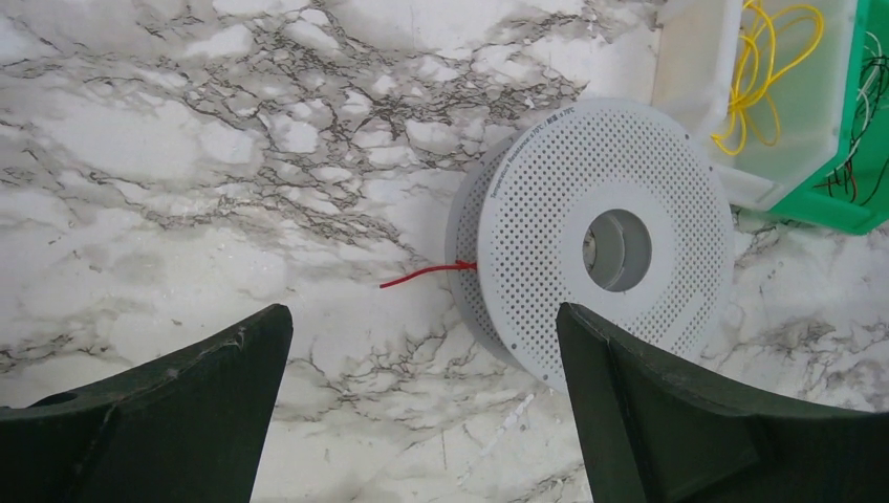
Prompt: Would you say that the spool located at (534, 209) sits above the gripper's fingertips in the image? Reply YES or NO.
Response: YES

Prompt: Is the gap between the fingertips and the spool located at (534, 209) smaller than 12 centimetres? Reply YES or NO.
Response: NO

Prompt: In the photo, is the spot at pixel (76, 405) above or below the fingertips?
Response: below

